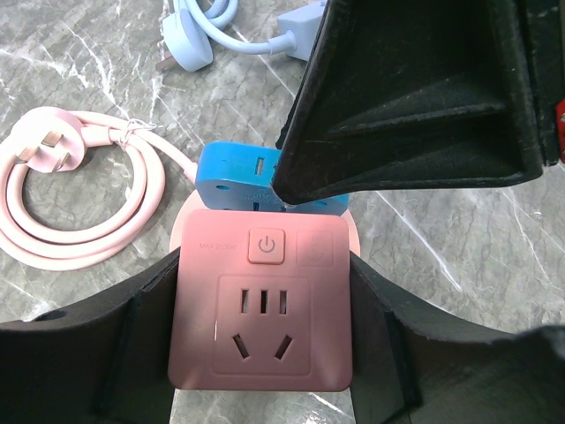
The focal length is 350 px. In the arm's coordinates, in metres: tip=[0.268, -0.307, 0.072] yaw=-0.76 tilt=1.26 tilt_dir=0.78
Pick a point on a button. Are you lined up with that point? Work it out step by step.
Button: pixel (266, 240)
Spot straight below the gripper: (267, 255)
Offset right in the picture ≈ -0.002 m
Offset up in the picture ≈ -0.003 m
Picture right, in the arm's axes = (cos(yaw), sin(yaw)) = (cos(-0.76), sin(-0.76)) = (0.725, -0.689)
Picture up, in the arm's axes = (-sin(yaw), cos(yaw)) = (0.689, 0.725)
Move = offset right * picture right + offset up * picture up = -0.002 * (0.725, -0.689) + (-0.003) * (0.689, 0.725) = (-0.004, -0.001) m
New position = tip + move = (0.268, -0.307) + (-0.004, -0.001) = (0.264, -0.308) m
Distance to move = sqrt((-0.004)^2 + (-0.001)^2) = 0.004 m
Lined up (within 0.02 m)? 0.004 < 0.02, so yes
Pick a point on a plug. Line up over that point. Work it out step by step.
Plug: pixel (236, 171)
Spot straight below the gripper: (267, 255)
Offset right in the picture ≈ -0.014 m
Offset up in the picture ≈ 0.025 m
Picture right, in the arm's axes = (cos(yaw), sin(yaw)) = (cos(-0.76), sin(-0.76)) = (0.725, -0.689)
Picture up, in the arm's axes = (-sin(yaw), cos(yaw)) = (0.689, 0.725)
Move = offset right * picture right + offset up * picture up = -0.014 * (0.725, -0.689) + 0.025 * (0.689, 0.725) = (0.007, 0.028) m
New position = tip + move = (0.268, -0.307) + (0.007, 0.028) = (0.275, -0.279) m
Distance to move = sqrt(0.007^2 + 0.028^2) = 0.029 m
Lined up before the move (within 0.02 m)? 0.029 >= 0.02, so no
